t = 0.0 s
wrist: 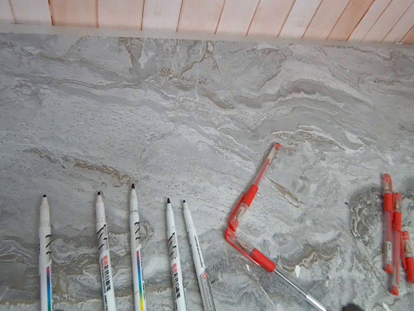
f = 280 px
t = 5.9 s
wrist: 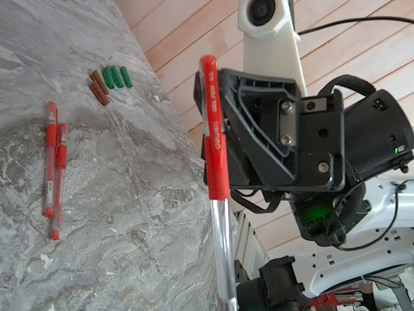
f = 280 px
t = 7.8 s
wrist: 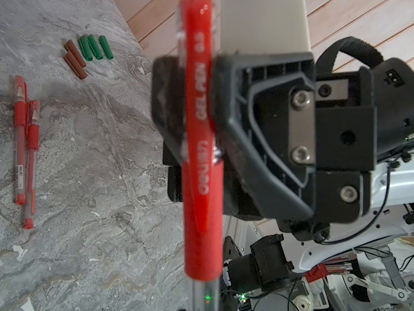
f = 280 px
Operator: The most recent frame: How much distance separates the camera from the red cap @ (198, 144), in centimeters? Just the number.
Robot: 6.7
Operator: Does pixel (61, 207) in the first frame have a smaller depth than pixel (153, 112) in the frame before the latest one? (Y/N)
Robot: Y
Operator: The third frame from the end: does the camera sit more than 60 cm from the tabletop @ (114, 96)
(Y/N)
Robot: N
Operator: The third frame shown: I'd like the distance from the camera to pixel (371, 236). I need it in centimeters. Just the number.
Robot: 42.3
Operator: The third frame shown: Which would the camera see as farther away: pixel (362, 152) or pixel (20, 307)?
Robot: pixel (20, 307)
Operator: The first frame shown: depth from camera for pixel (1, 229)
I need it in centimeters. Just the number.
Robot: 26.3
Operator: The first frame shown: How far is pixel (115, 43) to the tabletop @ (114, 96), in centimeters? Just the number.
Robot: 10.0
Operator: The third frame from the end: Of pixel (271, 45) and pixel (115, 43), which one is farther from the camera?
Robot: pixel (271, 45)
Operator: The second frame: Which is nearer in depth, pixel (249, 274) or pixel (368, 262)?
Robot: pixel (368, 262)
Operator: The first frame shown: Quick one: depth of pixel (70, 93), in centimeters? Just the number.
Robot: 36.1
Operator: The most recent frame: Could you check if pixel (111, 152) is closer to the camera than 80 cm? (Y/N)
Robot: Y
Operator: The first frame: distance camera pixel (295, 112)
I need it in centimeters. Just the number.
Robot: 46.6
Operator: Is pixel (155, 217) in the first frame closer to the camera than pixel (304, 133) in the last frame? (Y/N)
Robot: N
